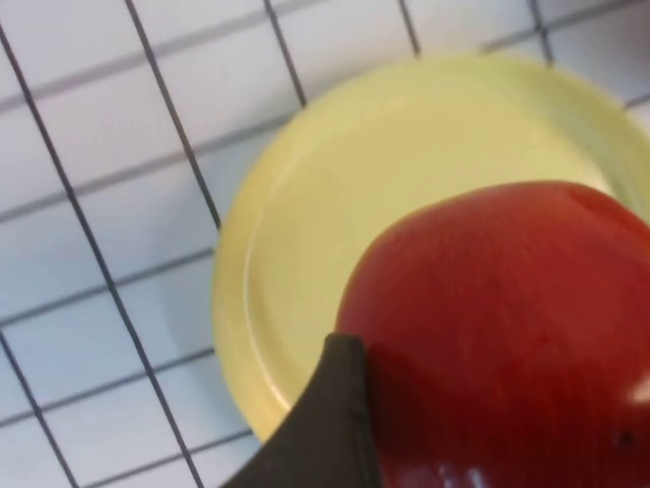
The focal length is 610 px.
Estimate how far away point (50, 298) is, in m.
0.265
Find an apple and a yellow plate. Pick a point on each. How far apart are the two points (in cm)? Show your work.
Apple: at (498, 307), depth: about 9.2 cm
Yellow plate: at (413, 134), depth: about 25.0 cm
Offset in the image plane: about 5.7 cm
Depth offset = 25.0 - 9.2 = 15.8 cm
Straight-line distance = sqrt(offset in the image plane^2 + depth offset^2) = sqrt(5.7^2 + 15.8^2) = 16.8 cm
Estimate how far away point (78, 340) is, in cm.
26.8
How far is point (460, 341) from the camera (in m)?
0.092
